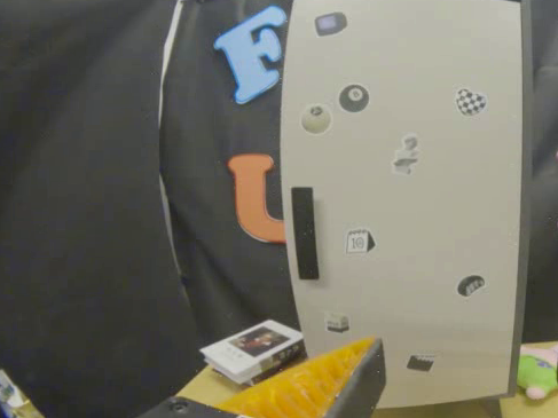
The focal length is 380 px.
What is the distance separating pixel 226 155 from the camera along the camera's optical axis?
4.259ft

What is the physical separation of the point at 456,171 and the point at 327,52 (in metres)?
0.265

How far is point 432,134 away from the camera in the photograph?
0.467m

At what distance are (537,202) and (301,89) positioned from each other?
84.3 cm

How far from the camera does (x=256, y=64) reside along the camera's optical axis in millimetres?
1236

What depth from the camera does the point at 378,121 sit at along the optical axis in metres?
0.478

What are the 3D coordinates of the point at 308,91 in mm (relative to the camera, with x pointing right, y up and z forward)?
(29, 179, 489)

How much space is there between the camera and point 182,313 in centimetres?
136.5

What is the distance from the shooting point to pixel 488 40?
0.428m

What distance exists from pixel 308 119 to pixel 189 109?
0.961 m

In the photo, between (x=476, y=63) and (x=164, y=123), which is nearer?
(x=476, y=63)

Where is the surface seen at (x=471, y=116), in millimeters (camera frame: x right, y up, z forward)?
(255, 151, 452)

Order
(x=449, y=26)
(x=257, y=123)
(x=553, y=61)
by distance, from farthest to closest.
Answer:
1. (x=257, y=123)
2. (x=553, y=61)
3. (x=449, y=26)

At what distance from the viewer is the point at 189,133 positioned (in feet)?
4.371

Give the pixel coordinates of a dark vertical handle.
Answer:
(304,234)

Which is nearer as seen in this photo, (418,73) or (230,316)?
(418,73)

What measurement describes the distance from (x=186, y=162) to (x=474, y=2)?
1101 millimetres

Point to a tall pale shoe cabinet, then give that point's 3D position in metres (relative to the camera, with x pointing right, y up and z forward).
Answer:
[406,195], at (0.171, 0.022, 0.487)

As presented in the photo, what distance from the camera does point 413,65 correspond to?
45.6 cm
